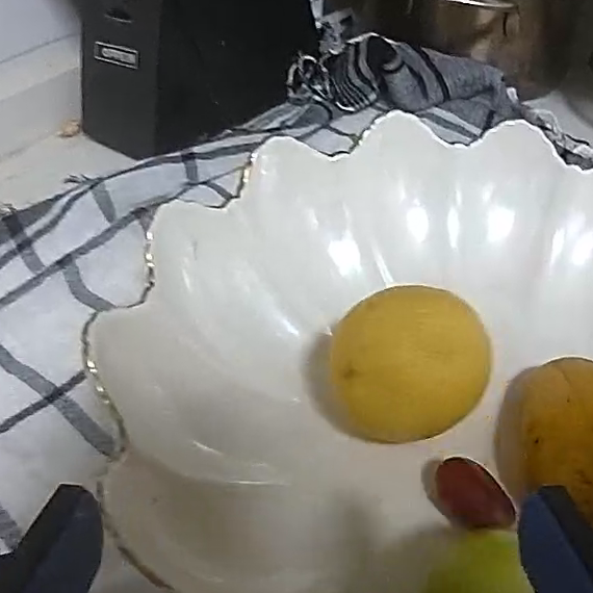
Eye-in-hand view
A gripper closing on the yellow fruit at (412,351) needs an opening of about 2 in.
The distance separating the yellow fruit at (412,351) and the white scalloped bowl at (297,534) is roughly 3 in.
